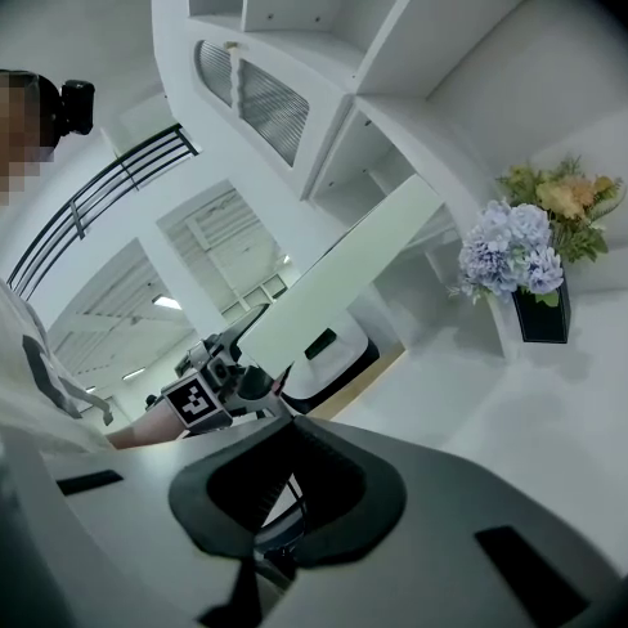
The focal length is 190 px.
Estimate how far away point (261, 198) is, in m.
1.237
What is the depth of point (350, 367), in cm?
86.9
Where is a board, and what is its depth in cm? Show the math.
Position in the image: (345, 264)
Edge pixels: (323, 256), (360, 293)
Span in pixels = sqrt((360 - 323)**2 + (293 - 256)**2) = 52 px
Real span ~ 5.9 cm
Depth = focal length * real span / span in pixels = 190 * 5.9 / 52 = 21.6 cm
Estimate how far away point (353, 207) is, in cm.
45.4
